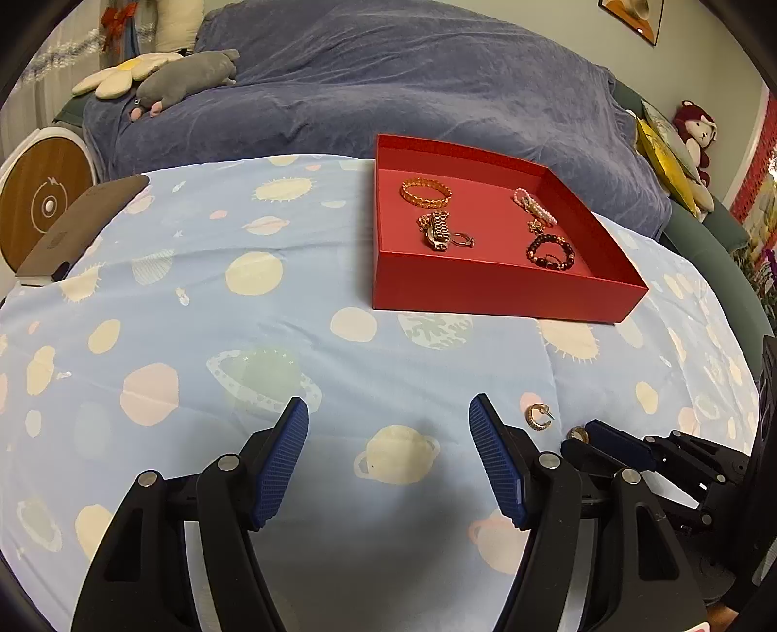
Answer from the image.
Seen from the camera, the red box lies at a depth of 18.0 cm.
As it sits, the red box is 5.0 cm tall.
